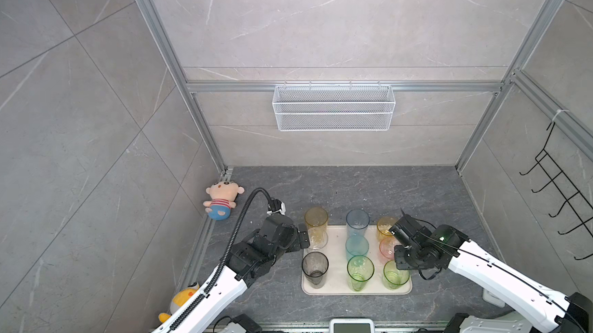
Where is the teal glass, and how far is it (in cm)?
(355, 245), 96.3 cm
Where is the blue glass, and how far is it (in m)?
(358, 222), 0.941 m
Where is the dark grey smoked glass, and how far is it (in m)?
(314, 270), 0.886 m
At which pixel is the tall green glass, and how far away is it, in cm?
(362, 264), 76.1 cm
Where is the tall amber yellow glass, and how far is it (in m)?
(315, 217), 0.866 m
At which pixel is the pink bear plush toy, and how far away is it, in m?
(223, 194), 1.038 m
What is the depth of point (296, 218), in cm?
104.6
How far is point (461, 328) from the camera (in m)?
0.638
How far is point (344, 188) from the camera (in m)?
1.151
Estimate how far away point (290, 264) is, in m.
0.917
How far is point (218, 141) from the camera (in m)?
1.157
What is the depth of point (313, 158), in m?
1.241
